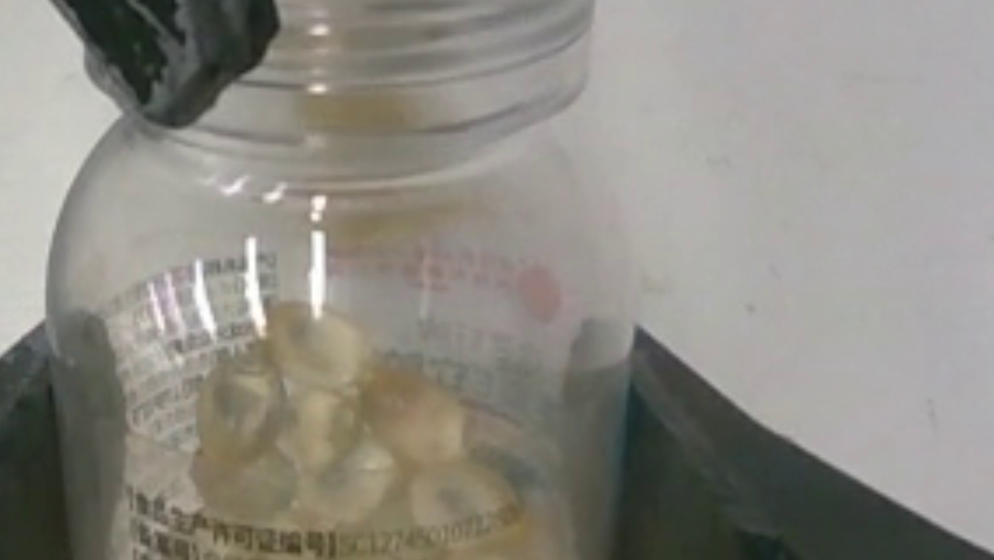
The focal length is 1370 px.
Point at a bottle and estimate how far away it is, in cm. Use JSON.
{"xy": [337, 299], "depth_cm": 9.8}
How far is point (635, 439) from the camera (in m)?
0.119
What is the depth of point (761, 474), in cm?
9.8
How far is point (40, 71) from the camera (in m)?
0.407
